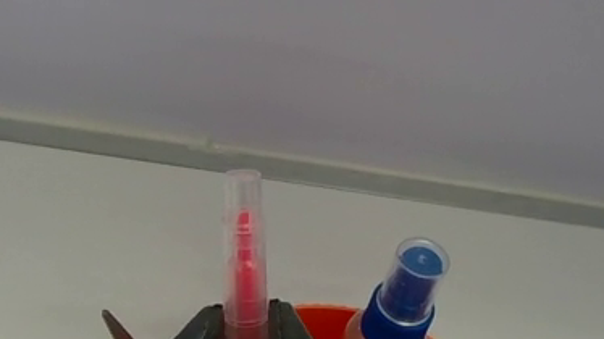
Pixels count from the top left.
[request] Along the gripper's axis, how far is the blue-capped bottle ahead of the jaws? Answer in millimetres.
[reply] 32
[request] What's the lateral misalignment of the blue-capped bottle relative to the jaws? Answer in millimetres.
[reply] right: 47
